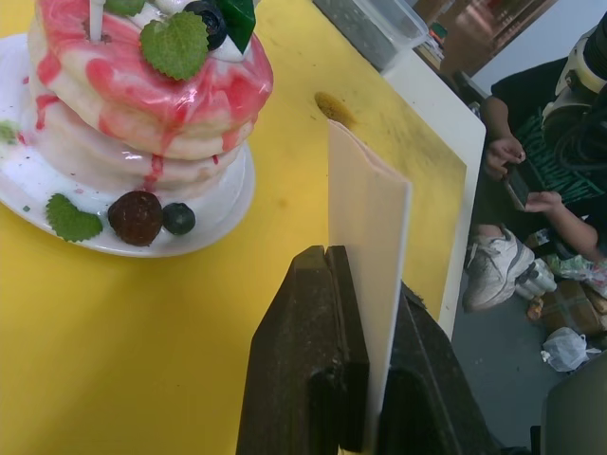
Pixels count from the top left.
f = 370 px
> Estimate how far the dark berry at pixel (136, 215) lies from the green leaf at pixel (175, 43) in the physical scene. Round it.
6 centimeters.
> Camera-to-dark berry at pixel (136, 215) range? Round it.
12 centimeters.
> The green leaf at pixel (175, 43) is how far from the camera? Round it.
10 centimeters.
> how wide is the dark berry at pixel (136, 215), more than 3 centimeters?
No.
